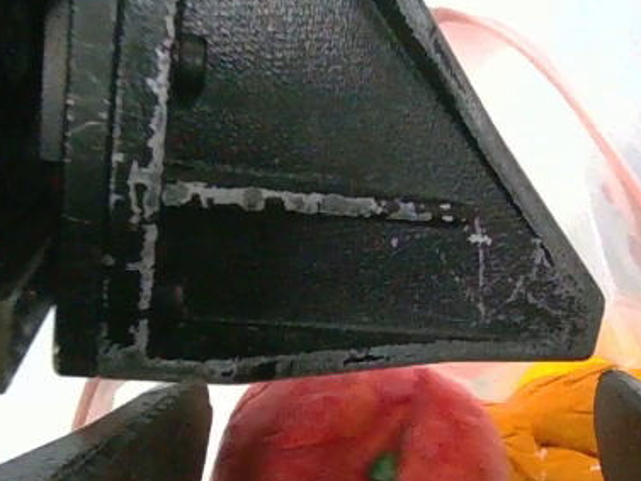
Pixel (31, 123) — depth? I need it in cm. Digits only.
8.4

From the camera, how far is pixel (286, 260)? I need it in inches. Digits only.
4.0

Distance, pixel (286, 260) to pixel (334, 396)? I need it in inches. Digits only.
1.9

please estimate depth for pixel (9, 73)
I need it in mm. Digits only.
79

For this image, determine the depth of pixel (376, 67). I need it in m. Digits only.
0.102

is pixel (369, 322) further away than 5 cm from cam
yes

